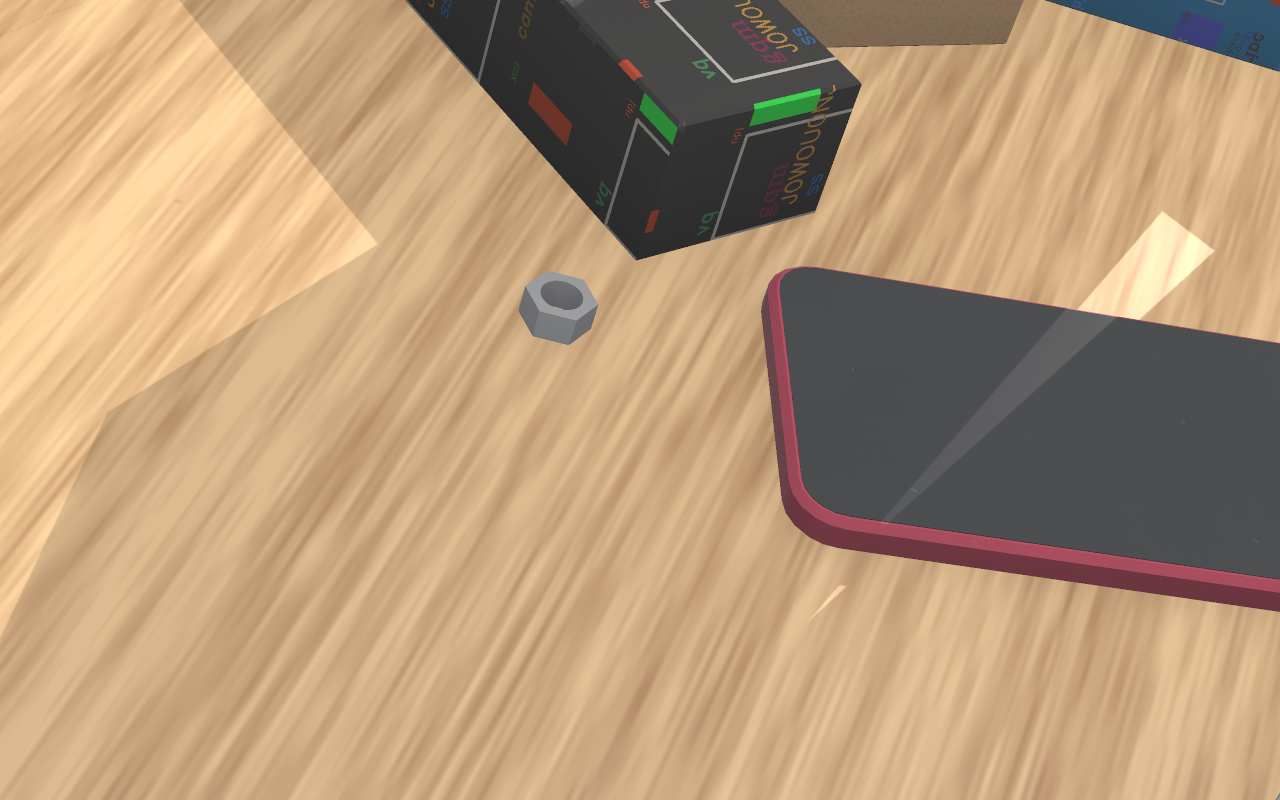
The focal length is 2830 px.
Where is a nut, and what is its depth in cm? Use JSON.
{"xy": [563, 298], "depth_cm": 56.0}
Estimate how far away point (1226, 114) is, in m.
0.67
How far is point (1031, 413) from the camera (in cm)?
56.0
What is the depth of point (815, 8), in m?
0.64
